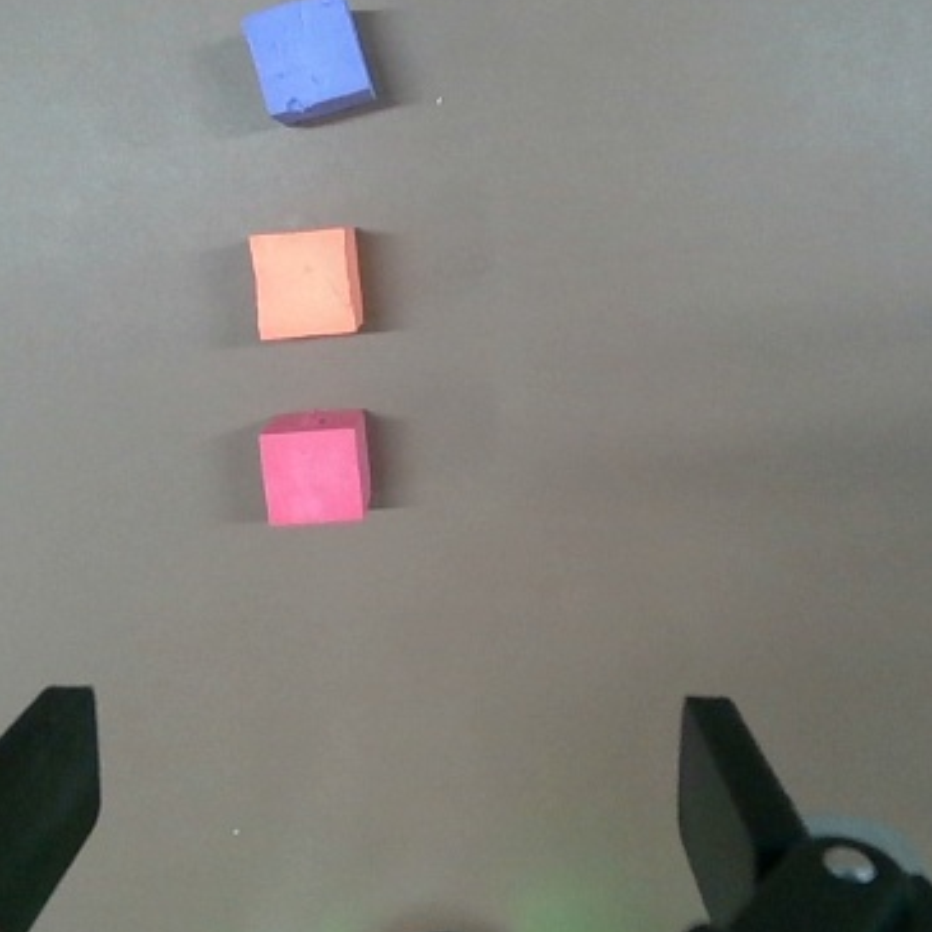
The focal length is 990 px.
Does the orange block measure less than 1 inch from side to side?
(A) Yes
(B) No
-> (B)
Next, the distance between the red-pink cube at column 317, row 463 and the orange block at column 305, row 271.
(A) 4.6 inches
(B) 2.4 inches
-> (A)
